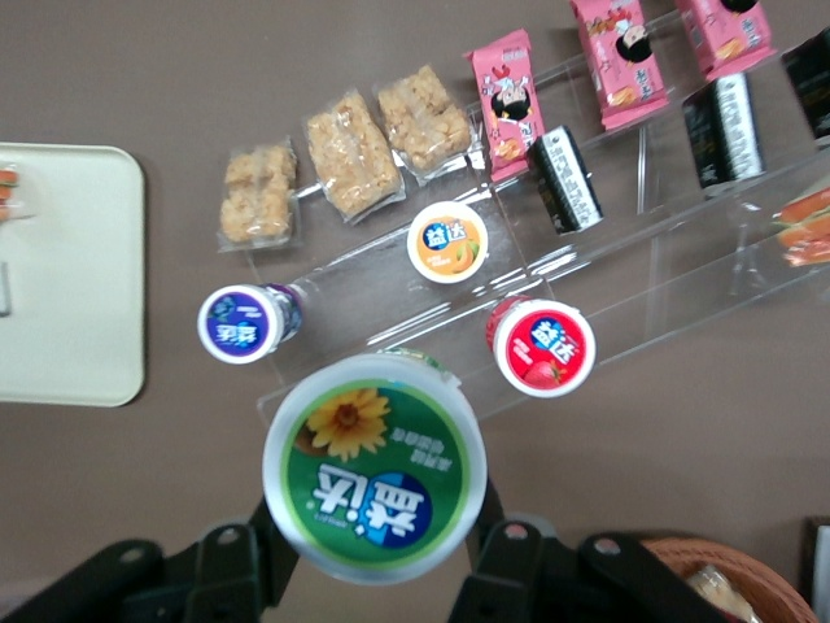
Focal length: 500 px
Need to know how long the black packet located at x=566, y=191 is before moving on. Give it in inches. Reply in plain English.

From one end to the other, the black packet located at x=566, y=191 is roughly 2.8 inches.

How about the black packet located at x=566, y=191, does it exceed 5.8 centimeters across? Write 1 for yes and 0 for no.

0

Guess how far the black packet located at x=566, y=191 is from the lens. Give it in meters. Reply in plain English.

The estimated depth of the black packet located at x=566, y=191 from the camera is 0.357 meters.

